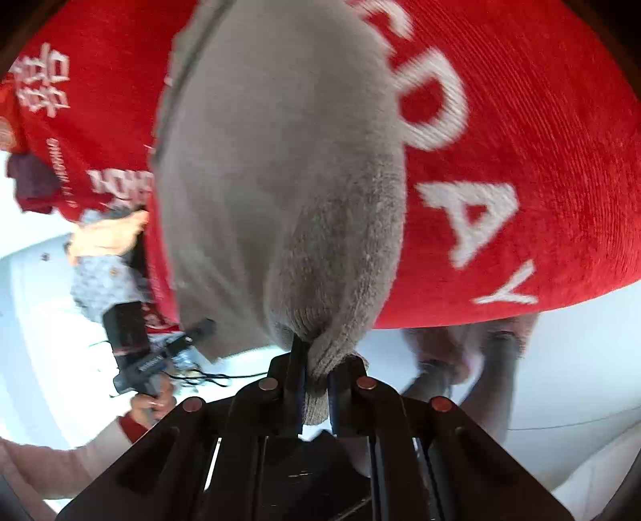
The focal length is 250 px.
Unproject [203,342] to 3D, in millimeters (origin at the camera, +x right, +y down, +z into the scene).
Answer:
(-149, 96, 300)

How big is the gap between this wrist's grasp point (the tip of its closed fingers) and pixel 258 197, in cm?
8.8

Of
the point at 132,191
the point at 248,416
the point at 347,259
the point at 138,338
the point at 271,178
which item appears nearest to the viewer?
the point at 248,416

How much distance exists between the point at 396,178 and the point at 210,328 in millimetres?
286

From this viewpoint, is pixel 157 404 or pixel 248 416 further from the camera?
pixel 157 404

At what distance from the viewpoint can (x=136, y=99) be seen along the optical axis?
362 millimetres

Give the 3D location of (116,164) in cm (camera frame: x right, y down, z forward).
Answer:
(-65.4, -35.7, 56.2)

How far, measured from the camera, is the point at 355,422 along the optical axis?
0.227ft

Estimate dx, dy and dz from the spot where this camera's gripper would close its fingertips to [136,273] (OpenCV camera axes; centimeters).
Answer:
(-80.1, -2.9, 77.4)

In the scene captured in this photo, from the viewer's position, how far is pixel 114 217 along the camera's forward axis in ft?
2.67

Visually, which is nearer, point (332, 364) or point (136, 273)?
point (332, 364)

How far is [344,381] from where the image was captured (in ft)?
0.27

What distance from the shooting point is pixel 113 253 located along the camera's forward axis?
2.709 ft

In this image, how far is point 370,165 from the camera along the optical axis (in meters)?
0.08

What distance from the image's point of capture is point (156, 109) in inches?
17.21

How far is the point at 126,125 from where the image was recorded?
433mm

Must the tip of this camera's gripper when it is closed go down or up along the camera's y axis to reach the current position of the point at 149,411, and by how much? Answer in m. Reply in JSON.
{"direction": "down", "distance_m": 0.177}

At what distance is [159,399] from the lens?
0.28 m

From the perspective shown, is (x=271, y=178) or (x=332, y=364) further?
(x=271, y=178)

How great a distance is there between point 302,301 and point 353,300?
2.9 cm

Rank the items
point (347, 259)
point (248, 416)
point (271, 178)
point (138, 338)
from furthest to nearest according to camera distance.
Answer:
1. point (138, 338)
2. point (271, 178)
3. point (347, 259)
4. point (248, 416)

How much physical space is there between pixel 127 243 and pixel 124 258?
66 mm

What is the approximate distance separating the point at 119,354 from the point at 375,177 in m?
0.38

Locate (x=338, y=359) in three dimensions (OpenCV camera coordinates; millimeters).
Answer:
(10, 35, 93)

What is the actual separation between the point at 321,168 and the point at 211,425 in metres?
0.11

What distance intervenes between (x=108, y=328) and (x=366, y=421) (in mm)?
364

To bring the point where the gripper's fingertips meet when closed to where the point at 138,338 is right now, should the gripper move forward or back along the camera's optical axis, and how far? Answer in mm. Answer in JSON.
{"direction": "forward", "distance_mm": 144}
